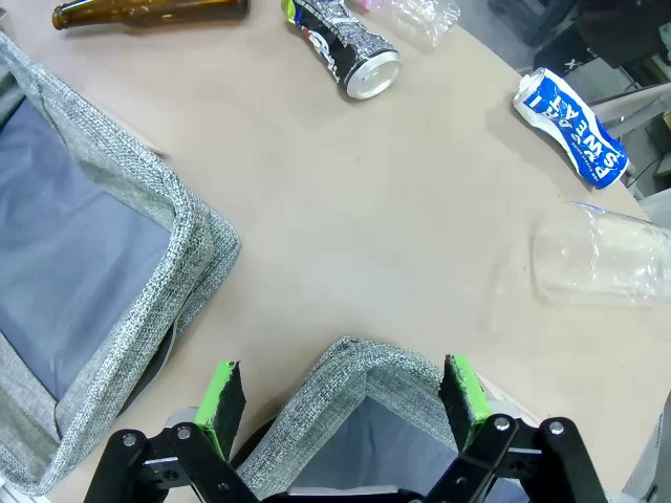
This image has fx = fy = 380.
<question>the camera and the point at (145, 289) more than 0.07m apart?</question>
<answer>yes</answer>
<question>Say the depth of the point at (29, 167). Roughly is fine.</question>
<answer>0.24m</answer>
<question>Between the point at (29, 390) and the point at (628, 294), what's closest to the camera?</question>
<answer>the point at (29, 390)</answer>
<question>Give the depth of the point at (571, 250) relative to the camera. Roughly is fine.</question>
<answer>0.31m</answer>
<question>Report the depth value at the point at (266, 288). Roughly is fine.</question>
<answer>0.26m</answer>
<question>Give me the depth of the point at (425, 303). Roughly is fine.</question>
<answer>0.28m</answer>
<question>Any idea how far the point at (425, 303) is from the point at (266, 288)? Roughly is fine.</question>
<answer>0.12m</answer>
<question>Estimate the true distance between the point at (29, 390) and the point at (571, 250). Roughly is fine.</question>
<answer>0.47m</answer>
